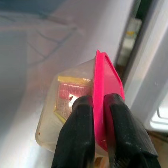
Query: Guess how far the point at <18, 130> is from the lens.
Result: The camera is 0.277 m from the point at <18, 130>.
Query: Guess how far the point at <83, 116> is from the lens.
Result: The camera is 0.068 m from the point at <83, 116>.
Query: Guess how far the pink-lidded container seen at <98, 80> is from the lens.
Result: The camera is 0.104 m from the pink-lidded container seen at <98, 80>.
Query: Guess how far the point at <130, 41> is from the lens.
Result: The camera is 0.291 m from the point at <130, 41>.
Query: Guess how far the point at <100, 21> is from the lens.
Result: The camera is 0.287 m from the point at <100, 21>.
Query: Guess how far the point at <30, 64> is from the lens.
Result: The camera is 0.373 m from the point at <30, 64>.
